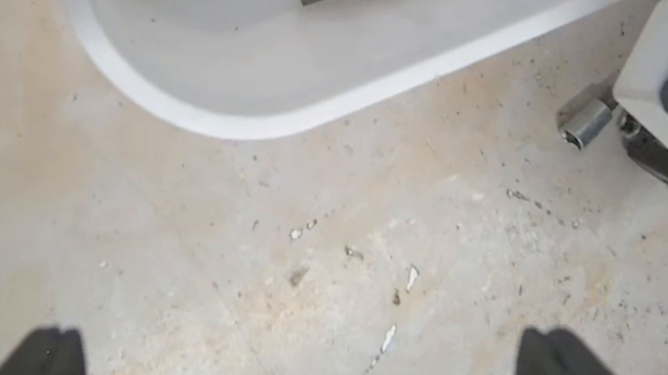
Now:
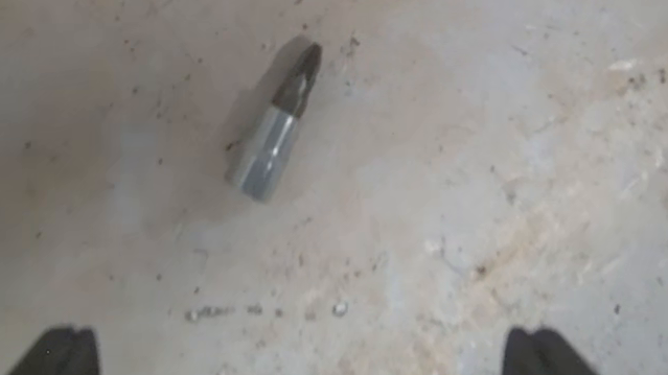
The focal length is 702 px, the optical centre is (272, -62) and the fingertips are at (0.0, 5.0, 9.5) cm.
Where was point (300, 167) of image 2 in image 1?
[587, 142]
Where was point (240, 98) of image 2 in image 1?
[583, 89]
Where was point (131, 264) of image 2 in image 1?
[493, 150]
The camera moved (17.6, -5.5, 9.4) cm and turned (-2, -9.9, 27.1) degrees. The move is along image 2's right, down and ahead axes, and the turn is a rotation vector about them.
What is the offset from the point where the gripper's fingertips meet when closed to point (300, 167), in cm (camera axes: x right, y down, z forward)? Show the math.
Match in image 1: (587, 142)
Lens distortion: small
Corrected for the turn = (587, 142) rotated by (2, 9.9, -27.1) degrees = (802, -75)
Disparity in x = 802 - 300 = 502 px
Pixels from centre = 802 - 272 = 530 px
Depth = (focal length * move right - pixels from centre * move ahead) / disparity = (702 * 17.6 - 530 * 9.4) / 502 = (12355.2 - 4982) / 502 = 7373.2 / 502 = 14.7 cm
Right of the camera: about 0.6 cm
Down from the camera: about 4.5 cm
Offset = (right, down, depth) - fingertips = (0.6, 4.5, 14.7) - (0.0, 5.0, 9.5) = (0.6, -0.5, 5.2) cm
Is that point where the fingertips would close? no
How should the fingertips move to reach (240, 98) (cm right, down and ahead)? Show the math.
Match in image 1: (583, 89)
Lens distortion: small
Corrected for the turn = (583, 89) rotated by (2, 9.9, -27.1) degrees = (770, -125)
Disparity in x = 770 - 240 = 530 px
Pixels from centre = 770 - 272 = 498 px
Depth = (focal length * move right - pixels from centre * move ahead) / disparity = (702 * 17.6 - 498 * 9.4) / 530 = (12355.2 - 4681.2) / 530 = 7674 / 530 = 14.5 cm
Right of the camera: about -0.7 cm
Down from the camera: about 3.1 cm
Offset = (right, down, depth) - fingertips = (-0.7, 3.1, 14.5) - (0.0, 5.0, 9.5) = (-0.7, -1.9, 5.0) cm
Is that point where the fingertips would close? no
